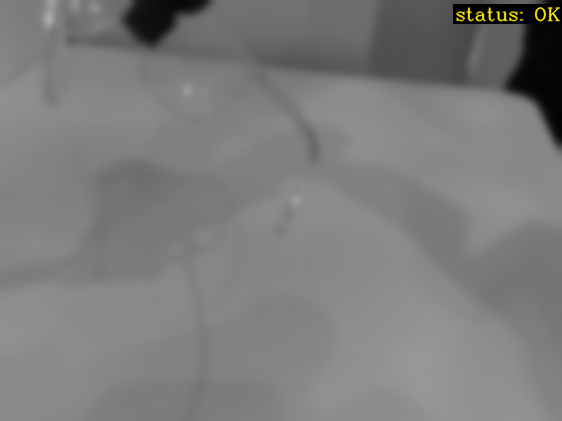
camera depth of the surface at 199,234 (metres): 0.398
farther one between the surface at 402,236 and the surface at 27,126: surface at 27,126
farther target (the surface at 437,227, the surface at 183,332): surface at 437,227
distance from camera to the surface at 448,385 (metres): 0.316
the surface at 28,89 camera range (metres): 0.562
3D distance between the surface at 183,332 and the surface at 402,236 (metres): 0.190
